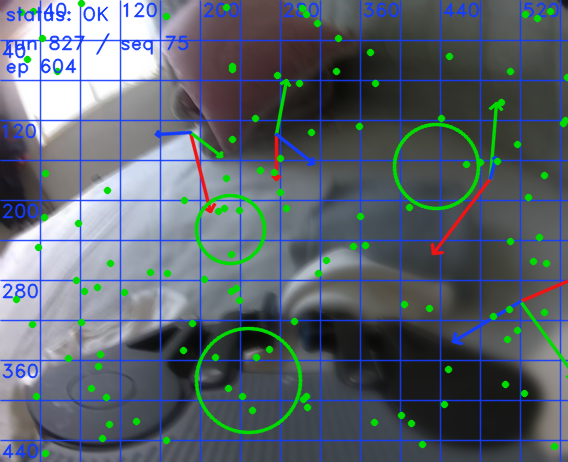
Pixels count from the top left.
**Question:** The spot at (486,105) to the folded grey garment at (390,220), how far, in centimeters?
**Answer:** 35.4

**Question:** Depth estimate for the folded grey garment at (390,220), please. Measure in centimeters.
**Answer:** 26.2

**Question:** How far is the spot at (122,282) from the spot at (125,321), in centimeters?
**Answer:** 9.7

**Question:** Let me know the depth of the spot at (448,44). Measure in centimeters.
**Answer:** 33.6

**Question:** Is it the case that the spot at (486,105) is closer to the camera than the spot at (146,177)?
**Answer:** yes

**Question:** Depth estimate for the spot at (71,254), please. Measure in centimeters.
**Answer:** 53.7

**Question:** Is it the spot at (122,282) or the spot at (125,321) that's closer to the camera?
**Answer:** spot at (125,321)

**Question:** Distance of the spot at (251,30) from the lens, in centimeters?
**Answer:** 46.0

